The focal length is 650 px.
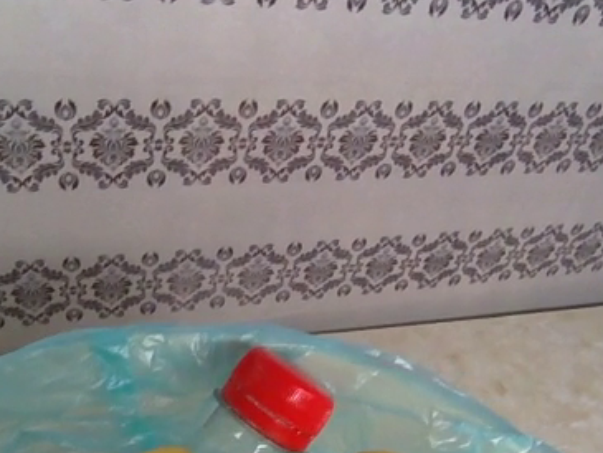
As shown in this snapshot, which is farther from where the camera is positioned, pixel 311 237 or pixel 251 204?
pixel 311 237

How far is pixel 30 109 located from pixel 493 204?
0.393 m

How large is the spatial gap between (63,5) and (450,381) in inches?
17.55

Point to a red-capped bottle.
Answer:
(278, 400)

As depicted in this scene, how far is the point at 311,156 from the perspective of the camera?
0.487 m

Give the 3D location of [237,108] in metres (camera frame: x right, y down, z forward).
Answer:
(-0.044, -0.079, 0.440)

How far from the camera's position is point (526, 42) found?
48.2 cm

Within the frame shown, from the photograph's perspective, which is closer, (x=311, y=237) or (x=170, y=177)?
(x=170, y=177)

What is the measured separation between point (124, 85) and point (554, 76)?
1.063 feet

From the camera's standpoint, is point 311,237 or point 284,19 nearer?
point 284,19

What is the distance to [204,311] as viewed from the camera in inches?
22.11

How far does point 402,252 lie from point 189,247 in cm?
19.7

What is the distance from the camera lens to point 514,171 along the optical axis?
0.569m

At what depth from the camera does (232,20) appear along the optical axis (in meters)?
0.398

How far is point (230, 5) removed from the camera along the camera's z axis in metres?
0.392

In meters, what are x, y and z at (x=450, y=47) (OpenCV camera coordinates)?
(0.103, -0.125, 0.463)

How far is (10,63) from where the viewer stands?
0.370 metres

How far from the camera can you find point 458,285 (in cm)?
65.1
